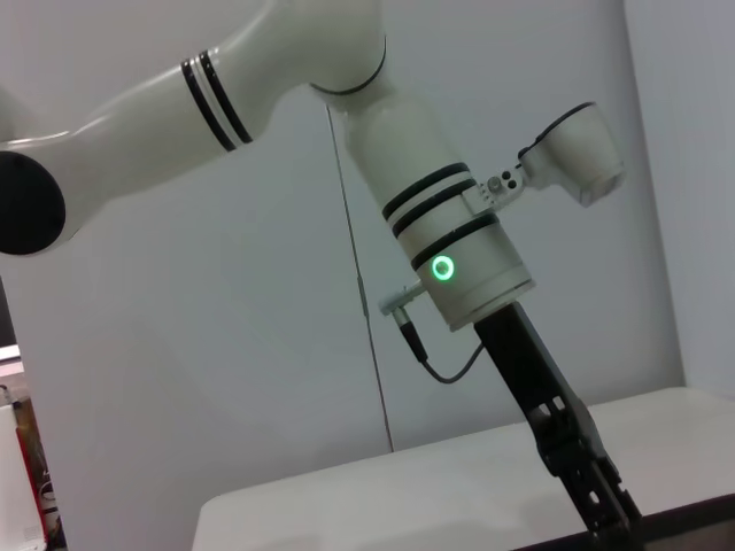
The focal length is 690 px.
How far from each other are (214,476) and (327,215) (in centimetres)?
34.9

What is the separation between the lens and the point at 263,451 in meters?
0.860

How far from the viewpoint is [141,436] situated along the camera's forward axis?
846 mm

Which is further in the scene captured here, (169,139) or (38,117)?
(38,117)

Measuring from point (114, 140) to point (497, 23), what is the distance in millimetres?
562

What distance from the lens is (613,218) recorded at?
87.7cm

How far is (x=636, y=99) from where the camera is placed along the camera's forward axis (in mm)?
863

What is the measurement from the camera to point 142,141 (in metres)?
0.418

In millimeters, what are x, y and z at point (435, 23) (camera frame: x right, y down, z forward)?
(72, -301, 829)

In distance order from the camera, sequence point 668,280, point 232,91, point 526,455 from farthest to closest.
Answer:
1. point 668,280
2. point 526,455
3. point 232,91

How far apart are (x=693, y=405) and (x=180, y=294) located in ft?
2.016

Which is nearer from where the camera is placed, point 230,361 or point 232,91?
point 232,91

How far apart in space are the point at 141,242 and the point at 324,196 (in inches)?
8.74

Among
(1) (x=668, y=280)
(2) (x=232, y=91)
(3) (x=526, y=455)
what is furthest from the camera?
(1) (x=668, y=280)

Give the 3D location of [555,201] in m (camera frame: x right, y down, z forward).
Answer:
(0.224, -0.095, 0.867)

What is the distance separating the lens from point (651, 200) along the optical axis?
879 mm

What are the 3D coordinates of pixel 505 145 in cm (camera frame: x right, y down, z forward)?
(16.0, -16.2, 85.3)

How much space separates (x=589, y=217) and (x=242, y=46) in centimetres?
58.3

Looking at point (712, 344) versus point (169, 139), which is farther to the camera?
point (712, 344)

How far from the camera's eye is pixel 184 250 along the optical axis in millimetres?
831

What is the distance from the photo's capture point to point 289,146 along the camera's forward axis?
0.830 metres

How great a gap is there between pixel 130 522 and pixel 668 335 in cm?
71.0

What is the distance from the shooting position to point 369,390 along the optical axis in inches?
34.09
